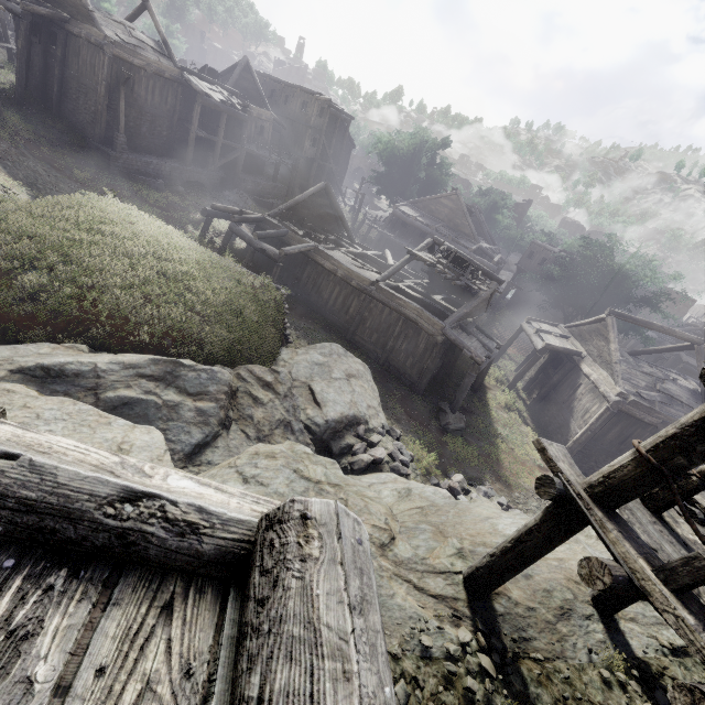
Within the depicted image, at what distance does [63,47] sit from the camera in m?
23.3

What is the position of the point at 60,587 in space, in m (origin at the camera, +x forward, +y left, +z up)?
(1.18, 0.98, -0.78)

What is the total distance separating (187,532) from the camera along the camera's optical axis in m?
1.39

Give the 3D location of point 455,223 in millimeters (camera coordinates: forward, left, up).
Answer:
(34906, -10199, 12817)

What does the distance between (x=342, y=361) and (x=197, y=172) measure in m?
22.3

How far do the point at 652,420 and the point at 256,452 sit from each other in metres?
19.6

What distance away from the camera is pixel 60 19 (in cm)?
2262

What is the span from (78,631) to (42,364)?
8444 mm

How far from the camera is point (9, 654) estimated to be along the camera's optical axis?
1.02 metres

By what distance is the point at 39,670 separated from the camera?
40.3 inches

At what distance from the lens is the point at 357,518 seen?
1549mm

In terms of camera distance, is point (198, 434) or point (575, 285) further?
point (575, 285)

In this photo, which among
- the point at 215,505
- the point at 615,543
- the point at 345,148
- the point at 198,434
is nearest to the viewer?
the point at 215,505

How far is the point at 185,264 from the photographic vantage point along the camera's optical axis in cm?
1192

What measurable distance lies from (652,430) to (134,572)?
22803 millimetres

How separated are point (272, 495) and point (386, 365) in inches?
554

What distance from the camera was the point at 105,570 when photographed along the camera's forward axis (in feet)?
4.18

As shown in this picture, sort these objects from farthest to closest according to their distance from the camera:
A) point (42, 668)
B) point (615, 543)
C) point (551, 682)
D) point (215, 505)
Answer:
point (551, 682), point (615, 543), point (215, 505), point (42, 668)

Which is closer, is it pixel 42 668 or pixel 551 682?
pixel 42 668

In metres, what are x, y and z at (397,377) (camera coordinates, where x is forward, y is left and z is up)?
(18.88, -2.39, -1.33)

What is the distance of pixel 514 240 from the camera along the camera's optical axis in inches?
3051

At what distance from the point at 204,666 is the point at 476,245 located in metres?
36.7

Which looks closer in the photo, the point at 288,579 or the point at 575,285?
the point at 288,579
